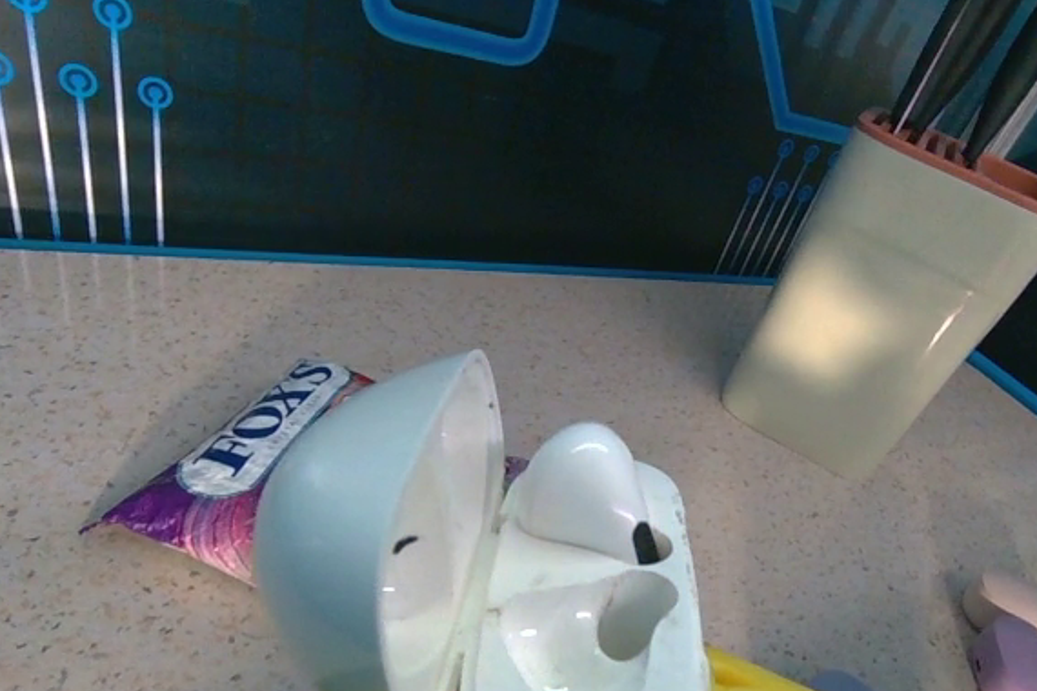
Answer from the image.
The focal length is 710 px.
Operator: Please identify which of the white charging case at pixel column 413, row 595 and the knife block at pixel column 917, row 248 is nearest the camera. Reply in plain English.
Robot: Of the white charging case at pixel column 413, row 595 and the knife block at pixel column 917, row 248, the shallower in depth is the white charging case.
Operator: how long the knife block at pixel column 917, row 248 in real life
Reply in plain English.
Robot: The overall length of the knife block at pixel column 917, row 248 works out to 20.0 centimeters.
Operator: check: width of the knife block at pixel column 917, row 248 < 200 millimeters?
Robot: yes
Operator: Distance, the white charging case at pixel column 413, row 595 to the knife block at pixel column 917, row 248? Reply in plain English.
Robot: The direct distance between the white charging case at pixel column 413, row 595 and the knife block at pixel column 917, row 248 works out to 41.4 centimeters.
